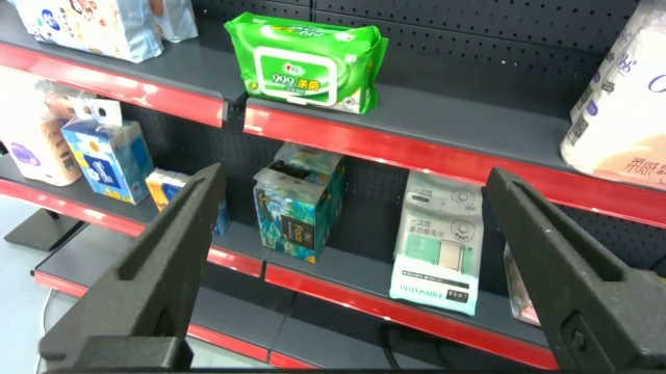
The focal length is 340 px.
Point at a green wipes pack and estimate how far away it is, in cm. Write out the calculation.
Pixel: (307, 60)
Edge pixels: (236, 56), (378, 71)
Apparent size = sqrt((378 - 236)**2 + (71 - 56)**2) = 143 px
Actual size ~ 18.8 cm
Distance from the camera = focal length * actual size / apparent size = 340 * 18.8 / 143 = 44.7 cm
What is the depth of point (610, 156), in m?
0.391
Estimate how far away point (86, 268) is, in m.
1.046
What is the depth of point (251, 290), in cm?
103.8
